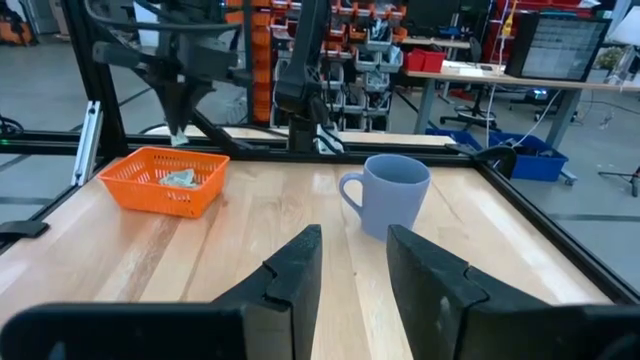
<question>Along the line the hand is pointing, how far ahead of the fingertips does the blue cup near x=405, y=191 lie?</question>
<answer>10.8 inches ahead.</answer>
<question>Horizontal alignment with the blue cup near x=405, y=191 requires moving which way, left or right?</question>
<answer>I'm going with right.</answer>
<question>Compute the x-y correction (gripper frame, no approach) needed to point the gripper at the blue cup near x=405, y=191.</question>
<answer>Go 3.6 inches right and 3.8 inches down.</answer>
